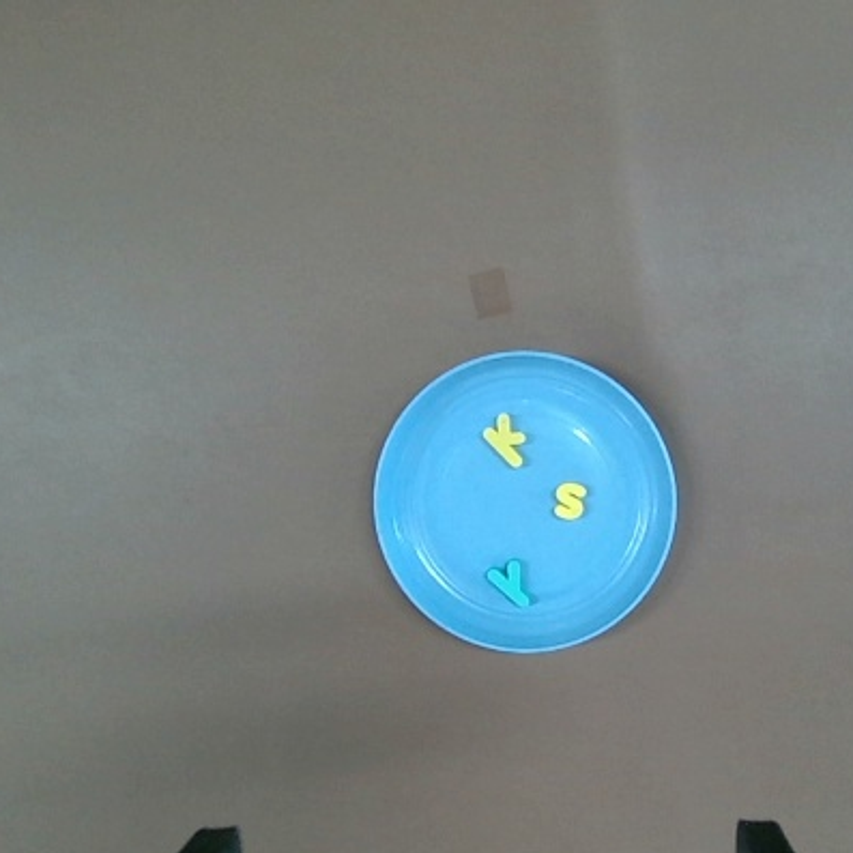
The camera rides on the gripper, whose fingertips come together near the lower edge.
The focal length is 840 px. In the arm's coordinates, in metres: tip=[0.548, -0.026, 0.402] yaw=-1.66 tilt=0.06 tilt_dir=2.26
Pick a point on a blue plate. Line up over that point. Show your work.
Blue plate: pixel (527, 546)
Going straight down, the gripper lands at: (555, 540)
Gap right in the image ~ -0.019 m
Gap up in the image ~ -0.004 m
Image right, in the arm's axes = (cos(yaw), sin(yaw)) = (cos(-1.66), sin(-1.66)) = (-0.089, -0.996)
Image up, in the arm's axes = (-sin(yaw), cos(yaw)) = (0.996, -0.089)
Move = gap right * image right + gap up * image up = -0.019 * (-0.089, -0.996) + (-0.004) * (0.996, -0.089) = (-0.002, 0.019) m
Goal = tip + move = (0.548, -0.026) + (-0.002, 0.019) = (0.546, -0.007) m
Length of the move = sqrt((-0.002)**2 + 0.019**2) = 0.019 m
Lined up already (within 0.02 m)? 0.019 < 0.02, so yes
